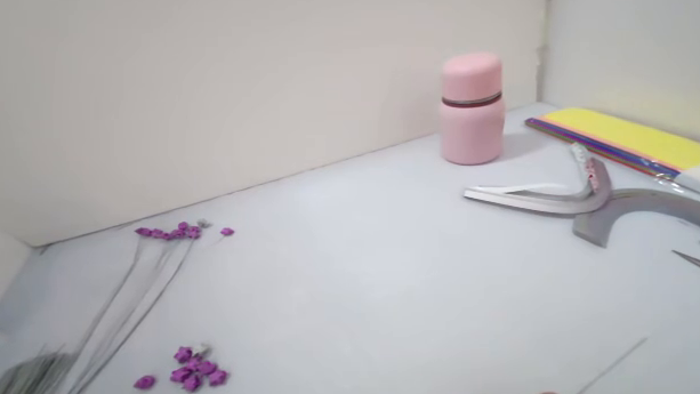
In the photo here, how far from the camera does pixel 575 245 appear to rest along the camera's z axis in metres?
0.328

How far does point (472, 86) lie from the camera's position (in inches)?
15.62

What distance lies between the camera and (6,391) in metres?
0.301

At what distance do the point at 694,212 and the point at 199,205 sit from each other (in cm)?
56.7

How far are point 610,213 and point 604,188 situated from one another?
0.040 metres

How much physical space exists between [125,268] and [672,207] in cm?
58.8

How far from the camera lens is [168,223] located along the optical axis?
47.2 centimetres

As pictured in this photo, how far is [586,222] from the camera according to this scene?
340mm

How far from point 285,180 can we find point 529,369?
40.8 centimetres

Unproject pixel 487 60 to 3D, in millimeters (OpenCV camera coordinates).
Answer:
(146, -195, 383)

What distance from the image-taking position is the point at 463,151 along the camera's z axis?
459 millimetres

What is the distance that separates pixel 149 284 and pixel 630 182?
53.3 cm

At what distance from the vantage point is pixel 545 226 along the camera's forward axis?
35.5 centimetres

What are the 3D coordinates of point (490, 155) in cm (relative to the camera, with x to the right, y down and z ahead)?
(18.3, -7.2, 46.2)

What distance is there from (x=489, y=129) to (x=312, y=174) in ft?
0.843

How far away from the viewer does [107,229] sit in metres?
0.497

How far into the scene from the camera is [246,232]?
1.415 feet

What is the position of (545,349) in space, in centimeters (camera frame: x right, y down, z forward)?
(14.1, 14.7, 25.2)
